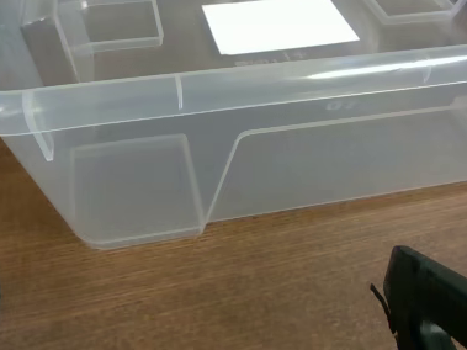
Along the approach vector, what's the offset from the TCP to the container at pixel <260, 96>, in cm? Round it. Approximately 7 centimeters.
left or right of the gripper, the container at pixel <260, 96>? Right.
